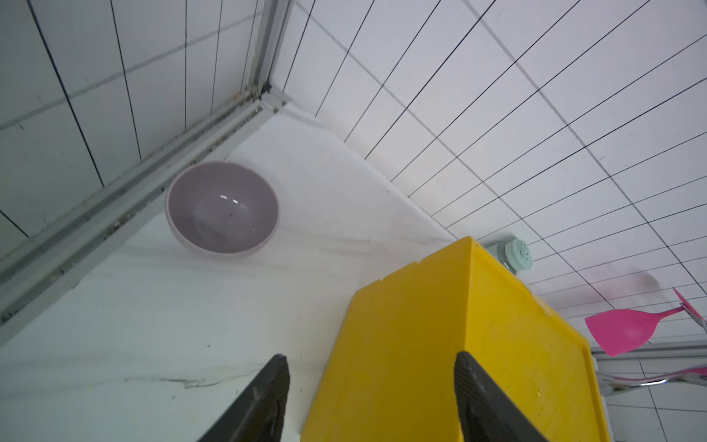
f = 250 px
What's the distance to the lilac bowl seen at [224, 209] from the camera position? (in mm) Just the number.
328
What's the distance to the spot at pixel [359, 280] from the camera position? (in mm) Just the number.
412
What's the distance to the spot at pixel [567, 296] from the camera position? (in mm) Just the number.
664
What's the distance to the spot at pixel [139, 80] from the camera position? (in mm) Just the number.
276
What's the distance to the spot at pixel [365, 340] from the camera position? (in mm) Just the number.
280
